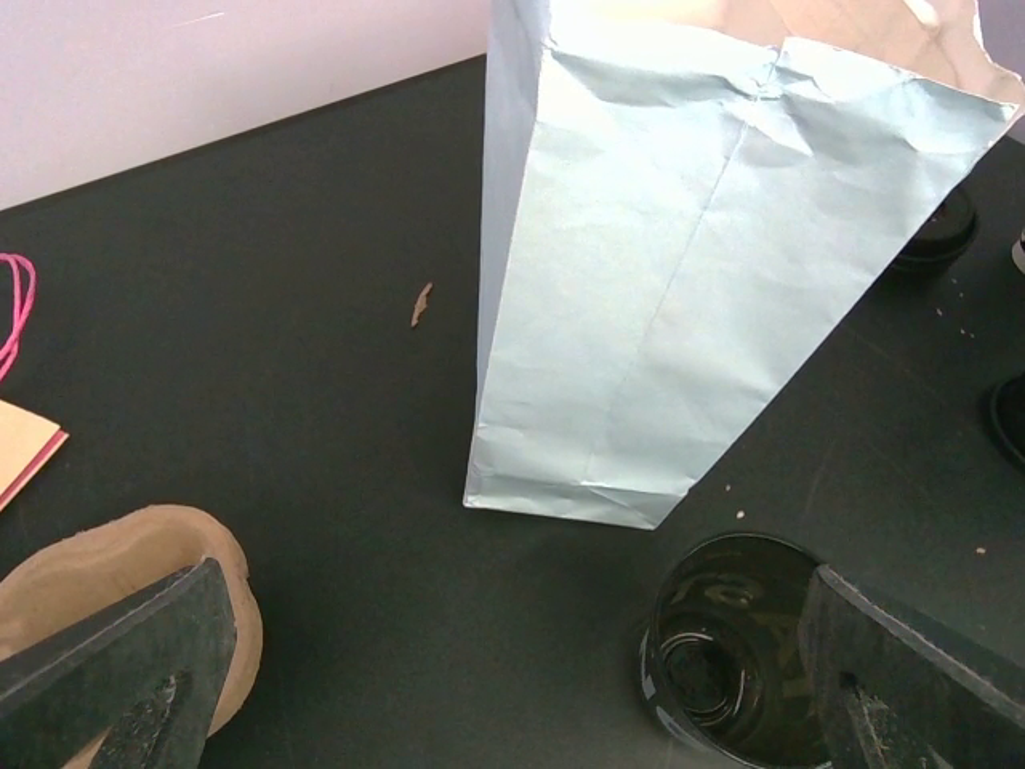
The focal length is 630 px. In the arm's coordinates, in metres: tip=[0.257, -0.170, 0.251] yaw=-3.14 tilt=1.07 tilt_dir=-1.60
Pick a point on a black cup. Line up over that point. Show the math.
Black cup: at (724, 680)
Where the gripper would land: (489, 759)
Error right in the picture ≈ 0.116 m
Error up in the picture ≈ 0.036 m
Picture right, in the arm's axes = (cos(yaw), sin(yaw)) = (cos(-3.14), sin(-3.14)) = (-1.000, -0.002)
Picture up, in the arm's axes = (-sin(yaw), cos(yaw)) = (0.002, -1.000)
Move = error right × picture right + error up × picture up = 0.116 × (-1.000, -0.002) + 0.036 × (0.002, -1.000) = (-0.116, -0.036) m
Target = tip + move = (0.257, -0.170) + (-0.116, -0.036) = (0.141, -0.206) m
Length of the move = √((-0.116)² + (-0.036)²) = 0.121 m
Lined up before moving (within 0.02 m)? 0.121 ≥ 0.02, so no
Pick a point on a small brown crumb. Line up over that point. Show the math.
Small brown crumb: at (422, 300)
Where the gripper would land: (489, 759)
Error right in the picture ≈ -0.057 m
Error up in the picture ≈ 0.279 m
Picture right, in the arm's axes = (cos(yaw), sin(yaw)) = (cos(-3.14), sin(-3.14)) = (-1.000, -0.002)
Picture up, in the arm's axes = (-sin(yaw), cos(yaw)) = (0.002, -1.000)
Move = error right × picture right + error up × picture up = -0.057 × (-1.000, -0.002) + 0.279 × (0.002, -1.000) = (0.058, -0.279) m
Target = tip + move = (0.257, -0.170) + (0.058, -0.279) = (0.315, -0.449) m
Length of the move = √(0.058² + (-0.279)²) = 0.285 m
Lined up before moving (within 0.02 m)? 0.285 ≥ 0.02, so no
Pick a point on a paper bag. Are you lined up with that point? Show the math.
Paper bag: at (710, 169)
Where the gripper would land: (489, 759)
Error right in the picture ≈ 0.052 m
Error up in the picture ≈ 0.122 m
Picture right, in the arm's axes = (cos(yaw), sin(yaw)) = (cos(-3.14), sin(-3.14)) = (-1.000, -0.002)
Picture up, in the arm's axes = (-sin(yaw), cos(yaw)) = (0.002, -1.000)
Move = error right × picture right + error up × picture up = 0.052 × (-1.000, -0.002) + 0.122 × (0.002, -1.000) = (-0.052, -0.122) m
Target = tip + move = (0.257, -0.170) + (-0.052, -0.122) = (0.205, -0.292) m
Length of the move = √((-0.052)² + (-0.122)²) = 0.133 m
Lined up (within 0.02 m)? 0.133 ≥ 0.02, so no
